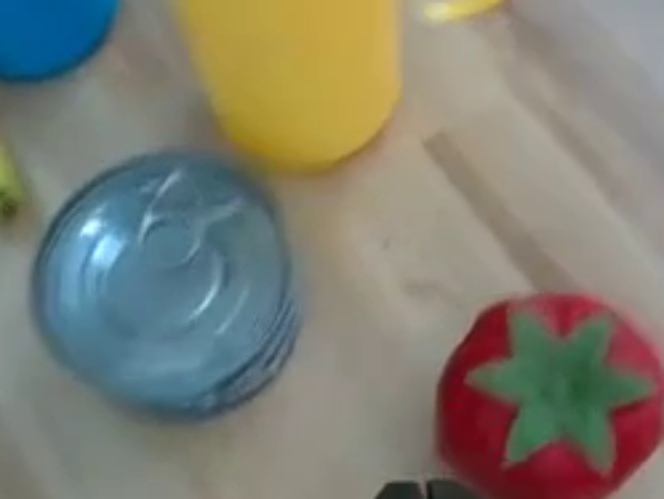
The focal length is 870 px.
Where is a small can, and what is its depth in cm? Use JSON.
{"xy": [166, 305], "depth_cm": 27.5}
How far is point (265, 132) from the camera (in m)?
0.296
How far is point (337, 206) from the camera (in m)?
0.314
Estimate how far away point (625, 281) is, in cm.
29.7
